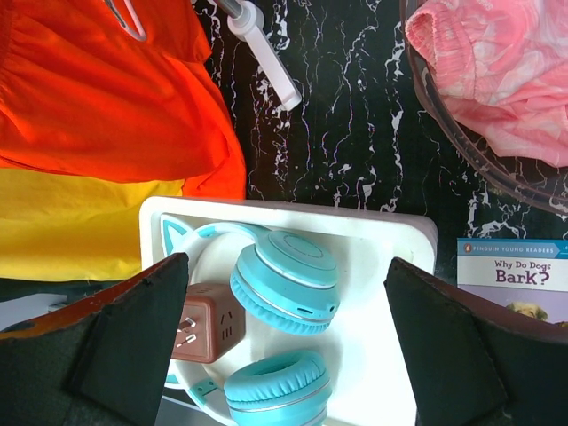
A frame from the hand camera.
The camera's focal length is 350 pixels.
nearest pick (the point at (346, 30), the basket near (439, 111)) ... the basket near (439, 111)
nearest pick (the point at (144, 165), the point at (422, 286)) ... the point at (422, 286)
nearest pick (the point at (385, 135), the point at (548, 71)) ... the point at (548, 71)
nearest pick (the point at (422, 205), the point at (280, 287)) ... the point at (280, 287)
